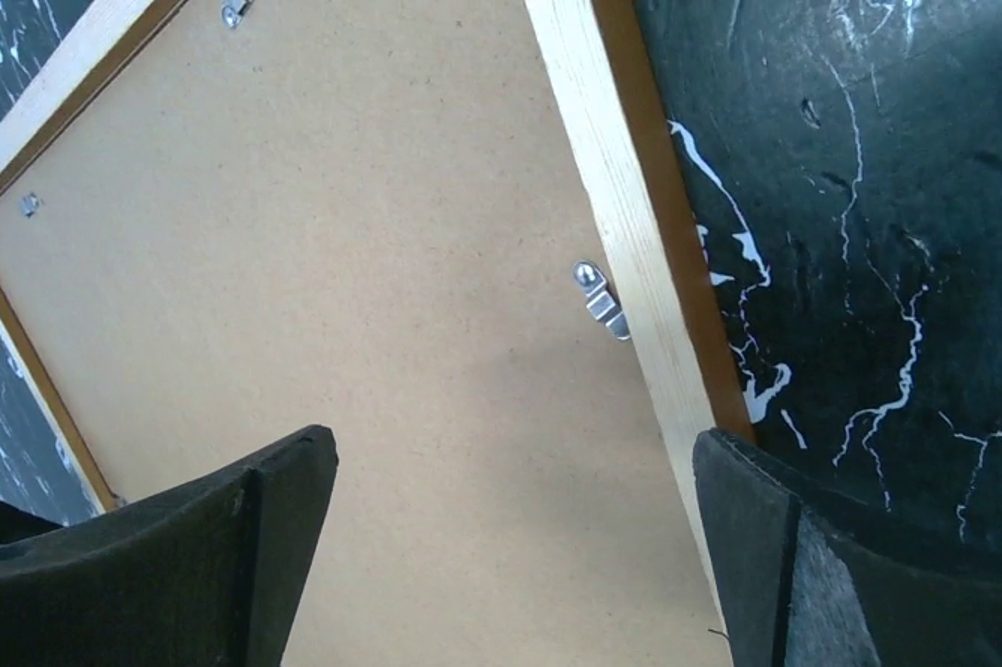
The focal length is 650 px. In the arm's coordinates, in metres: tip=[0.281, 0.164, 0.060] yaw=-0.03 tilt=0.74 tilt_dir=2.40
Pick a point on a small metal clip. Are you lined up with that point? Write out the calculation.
Small metal clip: pixel (599, 299)
Going straight down, the gripper lands at: (597, 380)
Error right in the image ≈ 0.000 m
Error up in the image ≈ 0.024 m
Image right, in the arm's axes = (cos(yaw), sin(yaw)) = (cos(-0.03), sin(-0.03)) = (1.000, -0.030)
Image up, in the arm's axes = (-sin(yaw), cos(yaw)) = (0.030, 1.000)
Move = error right × image right + error up × image up = 0.000 × (1.000, -0.030) + 0.024 × (0.030, 1.000) = (0.001, 0.024) m
Target = tip + move = (0.281, 0.164) + (0.001, 0.024) = (0.282, 0.188) m
Length of the move = √(0.001² + 0.024²) = 0.024 m
Lined up (within 0.02 m)? 0.024 ≥ 0.02, so no
